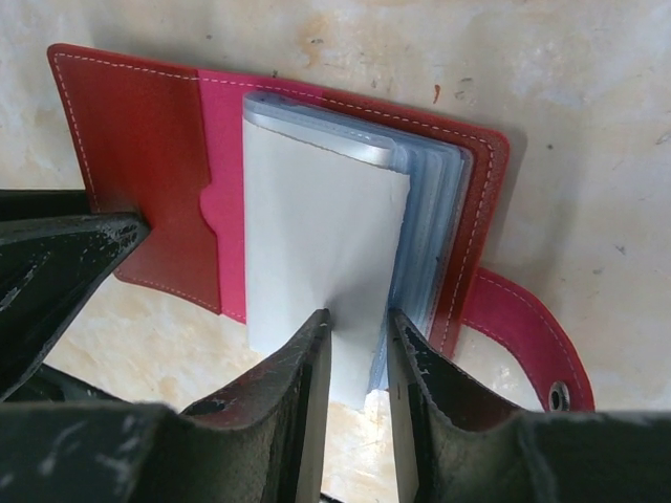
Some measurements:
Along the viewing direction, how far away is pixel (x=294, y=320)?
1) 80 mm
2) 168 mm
2
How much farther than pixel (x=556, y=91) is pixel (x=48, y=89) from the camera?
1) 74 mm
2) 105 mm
2
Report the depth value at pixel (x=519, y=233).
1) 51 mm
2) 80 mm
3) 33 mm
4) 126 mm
4
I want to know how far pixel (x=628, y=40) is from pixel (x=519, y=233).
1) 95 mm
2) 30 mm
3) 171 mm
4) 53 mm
4
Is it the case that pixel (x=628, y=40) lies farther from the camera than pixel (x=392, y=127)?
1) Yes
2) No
2
